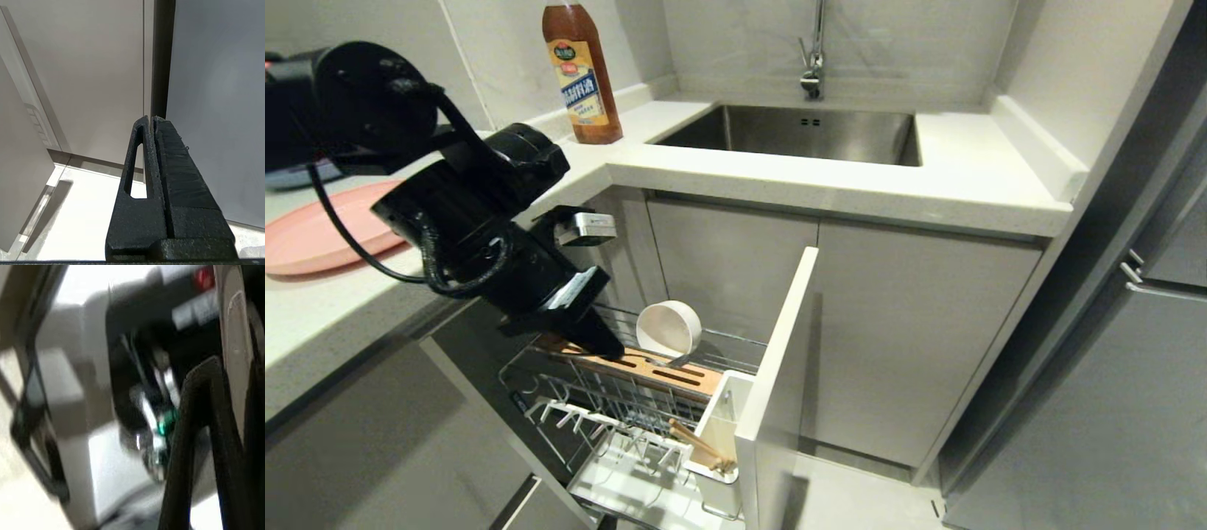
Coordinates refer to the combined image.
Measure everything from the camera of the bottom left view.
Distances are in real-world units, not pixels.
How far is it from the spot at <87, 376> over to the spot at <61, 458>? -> 14.0 centimeters.
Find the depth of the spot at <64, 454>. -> 76.3 centimeters.
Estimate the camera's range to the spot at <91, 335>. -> 68.5 centimeters.
